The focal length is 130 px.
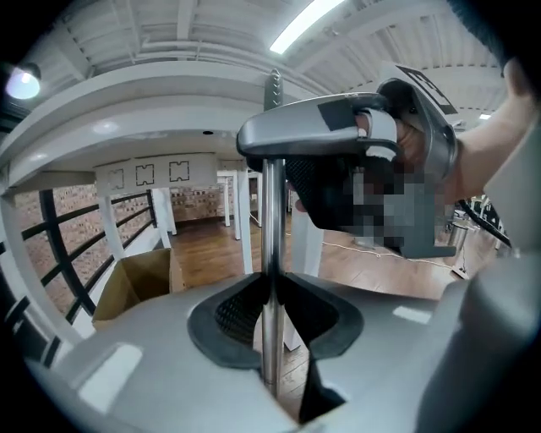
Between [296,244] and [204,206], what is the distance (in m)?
1.773

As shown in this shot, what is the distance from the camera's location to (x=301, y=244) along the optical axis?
0.816 ft

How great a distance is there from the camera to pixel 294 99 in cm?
15.0

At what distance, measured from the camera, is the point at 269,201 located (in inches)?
3.66

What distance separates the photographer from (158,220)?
861 millimetres

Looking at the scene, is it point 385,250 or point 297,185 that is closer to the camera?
point 297,185

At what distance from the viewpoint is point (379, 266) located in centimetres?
79.5

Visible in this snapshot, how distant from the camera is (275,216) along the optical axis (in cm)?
9.3

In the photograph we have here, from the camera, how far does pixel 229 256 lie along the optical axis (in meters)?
0.987

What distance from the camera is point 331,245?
3.899 ft

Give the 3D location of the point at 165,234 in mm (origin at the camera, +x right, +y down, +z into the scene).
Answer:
(-924, 176, 910)

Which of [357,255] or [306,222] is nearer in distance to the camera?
[306,222]

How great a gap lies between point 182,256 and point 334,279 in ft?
3.891

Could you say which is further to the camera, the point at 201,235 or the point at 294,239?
the point at 201,235

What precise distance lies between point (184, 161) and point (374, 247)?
5.218 ft

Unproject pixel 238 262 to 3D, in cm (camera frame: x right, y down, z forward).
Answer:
(-25.2, 36.8, 92.0)

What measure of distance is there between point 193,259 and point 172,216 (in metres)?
0.720
